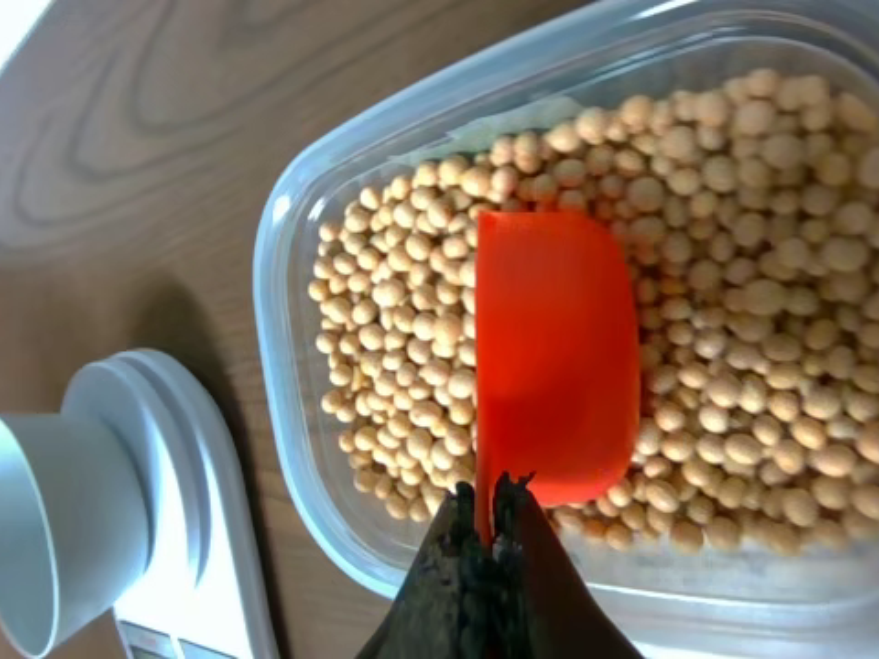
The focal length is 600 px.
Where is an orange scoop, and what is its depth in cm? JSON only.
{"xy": [557, 317], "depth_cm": 11.3}
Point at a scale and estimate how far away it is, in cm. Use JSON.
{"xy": [191, 612], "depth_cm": 31.5}
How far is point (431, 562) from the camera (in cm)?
7.6
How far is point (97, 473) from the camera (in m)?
0.278
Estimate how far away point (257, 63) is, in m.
0.268
